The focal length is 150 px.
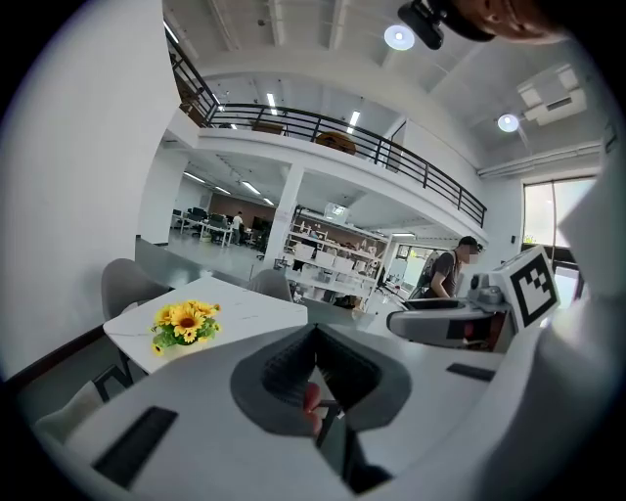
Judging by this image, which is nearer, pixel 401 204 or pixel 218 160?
pixel 401 204

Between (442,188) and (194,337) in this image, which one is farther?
(442,188)

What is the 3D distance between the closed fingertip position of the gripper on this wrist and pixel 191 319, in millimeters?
399

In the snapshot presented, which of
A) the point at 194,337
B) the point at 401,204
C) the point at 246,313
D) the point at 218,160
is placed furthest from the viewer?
the point at 218,160

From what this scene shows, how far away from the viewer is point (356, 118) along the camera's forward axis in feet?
12.658

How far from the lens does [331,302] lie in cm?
307.4

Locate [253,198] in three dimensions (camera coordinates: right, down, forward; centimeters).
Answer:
(-245.4, -211.6, 561.5)

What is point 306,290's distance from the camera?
10.106 ft

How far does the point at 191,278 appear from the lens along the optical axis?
205.5 centimetres

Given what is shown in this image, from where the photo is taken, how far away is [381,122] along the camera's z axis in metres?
3.704

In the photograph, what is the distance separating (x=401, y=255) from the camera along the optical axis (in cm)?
610.9

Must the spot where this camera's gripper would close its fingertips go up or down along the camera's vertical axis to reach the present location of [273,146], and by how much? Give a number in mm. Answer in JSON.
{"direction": "up", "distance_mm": 1947}

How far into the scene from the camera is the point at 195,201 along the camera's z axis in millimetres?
5073

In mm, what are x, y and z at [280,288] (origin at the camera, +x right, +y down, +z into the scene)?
(-292, 332, 1241)

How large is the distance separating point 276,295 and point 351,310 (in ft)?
7.428

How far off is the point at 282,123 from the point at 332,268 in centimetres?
314.7

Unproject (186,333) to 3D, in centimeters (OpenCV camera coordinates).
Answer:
(-29.8, 19.5, 25.4)

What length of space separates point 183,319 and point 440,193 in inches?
175.94

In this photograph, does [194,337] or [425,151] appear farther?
[425,151]

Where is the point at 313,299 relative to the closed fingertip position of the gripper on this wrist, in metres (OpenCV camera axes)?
(-0.018, 0.974, 2.830)

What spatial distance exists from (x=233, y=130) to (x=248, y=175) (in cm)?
209.5

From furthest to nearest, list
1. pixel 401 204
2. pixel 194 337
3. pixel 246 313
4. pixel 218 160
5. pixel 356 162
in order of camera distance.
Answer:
pixel 218 160, pixel 401 204, pixel 356 162, pixel 246 313, pixel 194 337

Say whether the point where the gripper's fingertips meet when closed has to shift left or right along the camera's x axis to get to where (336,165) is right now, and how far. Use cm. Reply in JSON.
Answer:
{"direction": "right", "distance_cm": 39.9}

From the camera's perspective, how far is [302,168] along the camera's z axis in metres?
2.418

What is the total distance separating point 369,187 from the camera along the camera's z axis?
2.480m

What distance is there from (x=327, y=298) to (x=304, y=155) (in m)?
2.887

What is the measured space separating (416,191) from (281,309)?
3149mm
